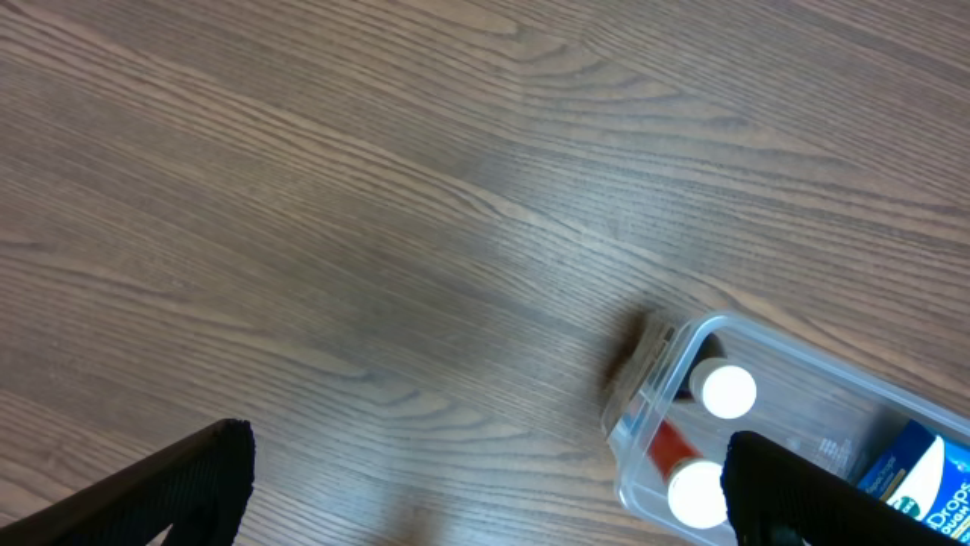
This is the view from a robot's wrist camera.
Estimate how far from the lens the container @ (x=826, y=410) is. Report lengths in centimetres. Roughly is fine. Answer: Somewhere near 38 centimetres.
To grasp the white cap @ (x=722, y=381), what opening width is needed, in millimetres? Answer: Looks like 36 millimetres.
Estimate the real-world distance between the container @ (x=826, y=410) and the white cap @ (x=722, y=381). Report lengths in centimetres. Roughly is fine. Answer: My estimate is 19 centimetres.
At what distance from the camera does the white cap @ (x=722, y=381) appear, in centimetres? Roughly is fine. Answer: I'd say 26 centimetres.
